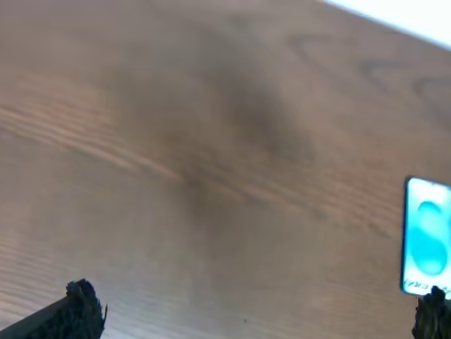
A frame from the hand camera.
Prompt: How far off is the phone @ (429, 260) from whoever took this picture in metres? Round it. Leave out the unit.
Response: 0.45

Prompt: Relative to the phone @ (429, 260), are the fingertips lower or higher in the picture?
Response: lower

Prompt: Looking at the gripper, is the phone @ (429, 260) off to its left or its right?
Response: right

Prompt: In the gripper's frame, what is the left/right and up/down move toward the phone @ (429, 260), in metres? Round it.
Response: right by 0.22, down by 0.21

